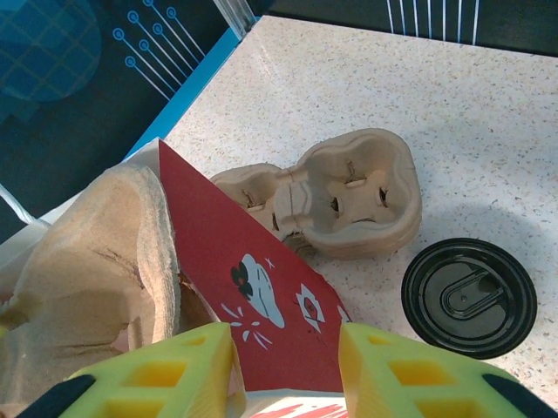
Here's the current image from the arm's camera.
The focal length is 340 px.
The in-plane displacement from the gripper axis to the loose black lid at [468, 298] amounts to 14.5 centimeters to the right and 10.5 centimeters down.
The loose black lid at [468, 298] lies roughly 22.8 centimeters from the fingertips.
